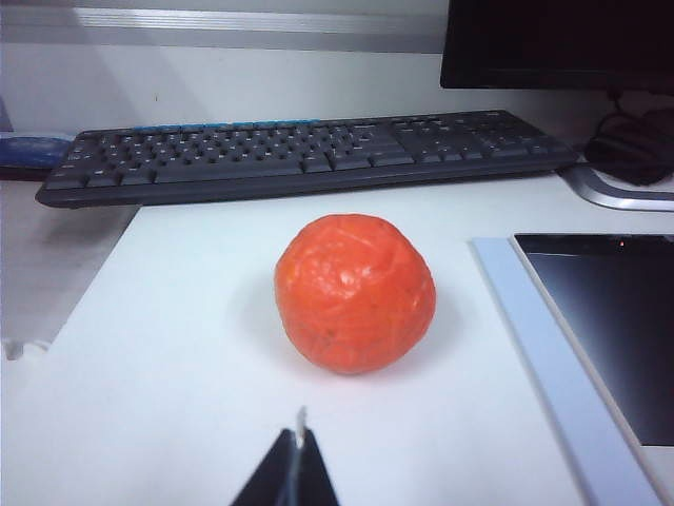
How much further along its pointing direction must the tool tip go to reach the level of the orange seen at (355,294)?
Approximately 0.10 m.

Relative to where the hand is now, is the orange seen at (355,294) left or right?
Looks like right.

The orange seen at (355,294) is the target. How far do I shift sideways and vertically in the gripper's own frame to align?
It's 0.01 m right and 0.03 m down.

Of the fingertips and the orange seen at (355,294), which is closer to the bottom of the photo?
The fingertips are nearer the bottom of the photo than the orange seen at (355,294).

